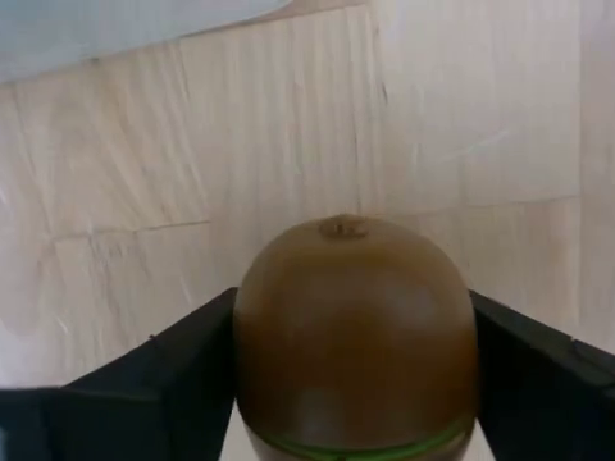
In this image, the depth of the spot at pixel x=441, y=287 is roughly 76 mm.
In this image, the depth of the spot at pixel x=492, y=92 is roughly 98 mm.
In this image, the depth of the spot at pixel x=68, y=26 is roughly 102 mm.
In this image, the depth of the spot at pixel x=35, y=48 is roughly 104 mm.
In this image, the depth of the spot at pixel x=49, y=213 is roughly 112 mm.
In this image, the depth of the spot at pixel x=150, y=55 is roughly 102 mm.
